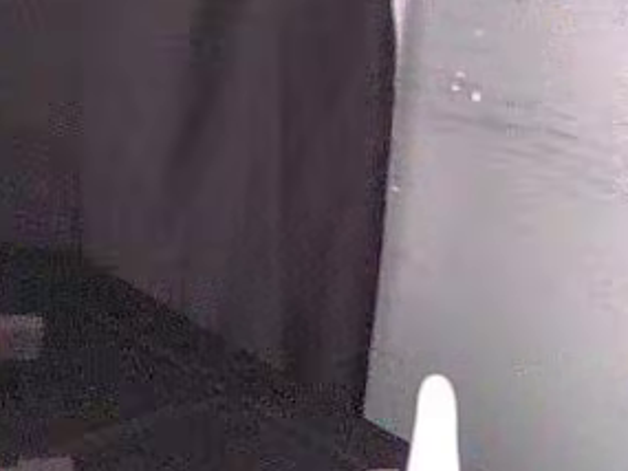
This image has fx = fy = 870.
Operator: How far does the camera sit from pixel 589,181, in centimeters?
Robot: About 74.7 centimeters.
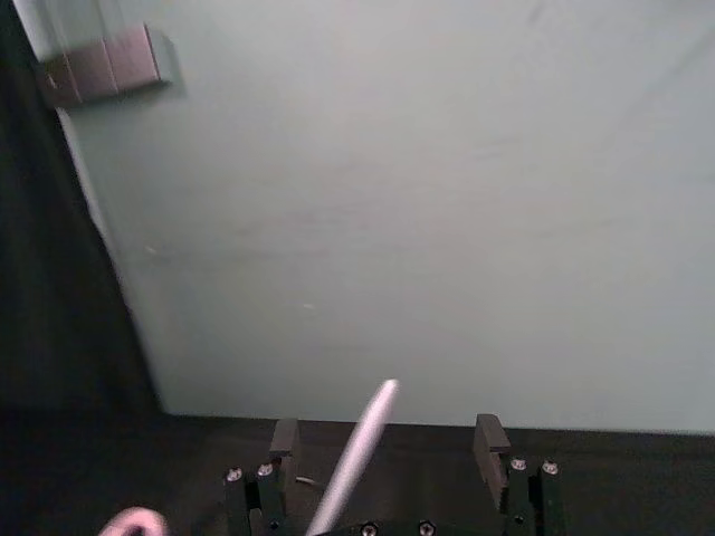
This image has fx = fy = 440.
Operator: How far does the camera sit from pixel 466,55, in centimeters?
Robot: About 63.0 centimeters.
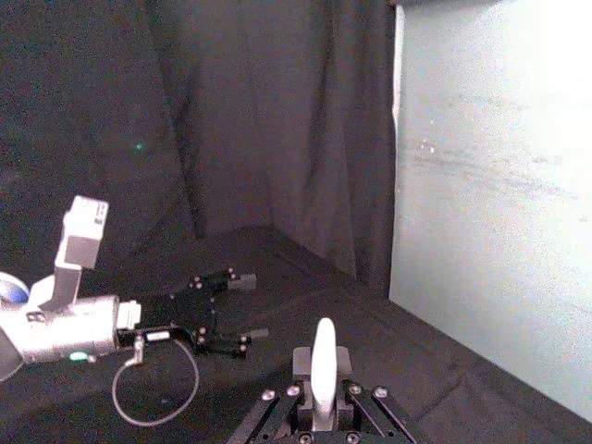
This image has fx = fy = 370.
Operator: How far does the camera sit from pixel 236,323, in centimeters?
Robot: About 55.5 centimeters.
